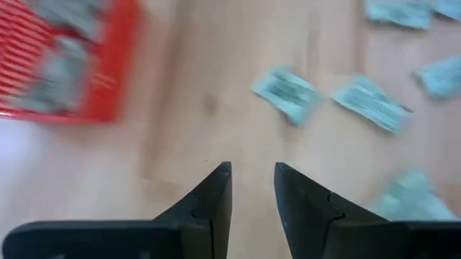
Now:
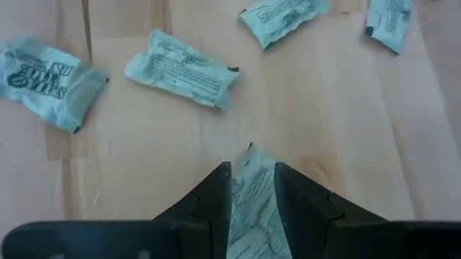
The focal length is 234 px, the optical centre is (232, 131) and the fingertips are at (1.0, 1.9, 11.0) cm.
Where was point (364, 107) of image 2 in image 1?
out of view
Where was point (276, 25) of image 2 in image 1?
[444, 82]
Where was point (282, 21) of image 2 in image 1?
[449, 80]
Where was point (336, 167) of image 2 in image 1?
out of view
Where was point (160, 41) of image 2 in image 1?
[362, 82]
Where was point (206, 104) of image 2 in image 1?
[385, 129]
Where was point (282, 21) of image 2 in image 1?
[450, 80]
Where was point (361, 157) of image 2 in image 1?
out of view
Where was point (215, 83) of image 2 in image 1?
[395, 116]
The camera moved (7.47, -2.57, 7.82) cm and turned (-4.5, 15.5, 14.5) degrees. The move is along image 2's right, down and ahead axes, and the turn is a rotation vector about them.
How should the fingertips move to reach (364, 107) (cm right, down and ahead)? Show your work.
In image 1: out of view, so can't triangulate
Depth ≈ 14.8 cm
Right of the camera = (x − centre x) × depth / focal length = (364 − 232) × 14.8 / 234 = 8.3 cm
Down from the camera = (y − centre y) × depth / focal length = (107 − 131) × 14.8 / 234 = -1.5 cm
Offset = (right, down, depth) − fingertips = (8.3, -1.5, 14.8) − (1.0, 1.9, 11.0) = (7.3, -3.4, 3.8) cm
Between the fingers? no
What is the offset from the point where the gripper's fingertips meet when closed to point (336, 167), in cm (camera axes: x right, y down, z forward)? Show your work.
In image 1: out of view, so can't triangulate
Depth ≈ 13.7 cm
Right of the camera = (x − centre x) × depth / focal length = (336 − 232) × 13.7 / 234 = 6.1 cm
Down from the camera = (y − centre y) × depth / focal length = (167 − 131) × 13.7 / 234 = 2.1 cm
Offset = (right, down, depth) − fingertips = (6.1, 2.1, 13.7) − (1.0, 1.9, 11.0) = (5.1, 0.2, 2.7) cm
Between the fingers? no
